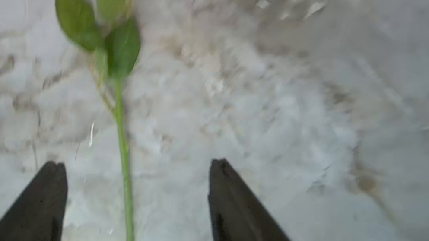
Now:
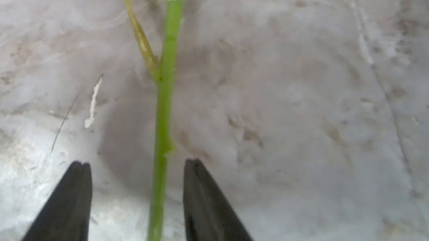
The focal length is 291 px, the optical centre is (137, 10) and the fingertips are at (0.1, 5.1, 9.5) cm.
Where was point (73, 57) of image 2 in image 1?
[80, 113]
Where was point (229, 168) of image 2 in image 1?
[157, 155]
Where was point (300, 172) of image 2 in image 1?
[190, 152]
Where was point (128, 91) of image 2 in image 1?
[106, 125]
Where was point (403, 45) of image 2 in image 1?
[225, 84]
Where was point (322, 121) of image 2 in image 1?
[196, 125]
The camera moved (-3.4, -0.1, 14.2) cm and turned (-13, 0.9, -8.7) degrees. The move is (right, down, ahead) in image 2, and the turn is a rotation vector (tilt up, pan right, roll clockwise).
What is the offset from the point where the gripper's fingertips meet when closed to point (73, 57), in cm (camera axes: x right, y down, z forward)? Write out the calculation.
Same point in image 1: (80, 113)
Lens distortion: small, but non-square pixels can throw off triangulation
Depth by eye ≈ 10.9 cm
Right of the camera ≈ -2.4 cm
Down from the camera ≈ 1.6 cm
Offset = (right, down, depth) - fingertips = (-2.4, 1.6, 10.9) - (0.1, 5.1, 9.5) = (-2.5, -3.5, 1.4) cm
If I closed now, would that point be between the fingertips? no
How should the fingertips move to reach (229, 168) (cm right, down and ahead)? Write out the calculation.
Same point in image 1: (157, 155)
Lens distortion: small
With the camera's turn undone = (157, 155) rotated by (13, -0.9, 8.7) degrees = (135, 81)
Disparity in x = 135 - 229 = -94 px
Pixels from centre = 135 - 137 = -2 px
Depth = (focal length · move right - pixels from centre · move ahead) / disparity = (291 · (-3.4) - (-2) · 14.2) / (-94) = (-989.4 - (-28.4)) / (-94) = -961 / (-94) = 10.2 cm
Right of the camera ≈ 3.2 cm
Down from the camera ≈ 5.2 cm
Offset = (right, down, depth) - fingertips = (3.2, 5.2, 10.2) - (0.1, 5.1, 9.5) = (3.1, 0.1, 0.7) cm
If I closed now, would that point be between the fingertips? maybe
